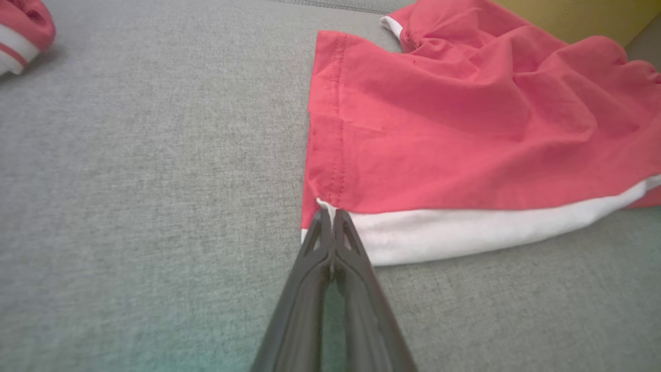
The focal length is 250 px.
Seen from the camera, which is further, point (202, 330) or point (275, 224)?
point (275, 224)

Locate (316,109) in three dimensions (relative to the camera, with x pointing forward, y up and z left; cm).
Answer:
(13.7, 4.8, 0.8)

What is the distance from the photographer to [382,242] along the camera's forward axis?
10.3cm

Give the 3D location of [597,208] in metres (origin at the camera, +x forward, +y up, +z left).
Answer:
(0.130, -0.006, -0.145)

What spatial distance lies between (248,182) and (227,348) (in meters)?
0.062

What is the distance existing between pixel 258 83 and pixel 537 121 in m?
0.173

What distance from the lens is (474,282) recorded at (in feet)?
0.346

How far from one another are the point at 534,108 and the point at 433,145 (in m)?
0.080

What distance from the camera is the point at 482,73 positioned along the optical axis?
0.482 ft

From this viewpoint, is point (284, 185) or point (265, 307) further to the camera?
point (284, 185)

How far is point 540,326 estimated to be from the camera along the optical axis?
4.03 inches

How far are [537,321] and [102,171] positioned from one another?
19.0 cm

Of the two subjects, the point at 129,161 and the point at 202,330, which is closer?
the point at 202,330

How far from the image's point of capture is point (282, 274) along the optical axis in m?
0.091

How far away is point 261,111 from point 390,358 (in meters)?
0.124

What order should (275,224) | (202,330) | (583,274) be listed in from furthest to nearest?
(583,274)
(275,224)
(202,330)

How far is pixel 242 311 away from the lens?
0.082 metres

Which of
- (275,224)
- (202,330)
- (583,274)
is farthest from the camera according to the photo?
(583,274)

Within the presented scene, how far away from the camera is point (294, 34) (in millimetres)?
196

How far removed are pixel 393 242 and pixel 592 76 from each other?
18.4 cm

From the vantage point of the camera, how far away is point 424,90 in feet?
0.481

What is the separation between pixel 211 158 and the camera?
11.1 centimetres

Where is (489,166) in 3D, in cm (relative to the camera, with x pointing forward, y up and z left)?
(12.5, 1.5, -7.9)
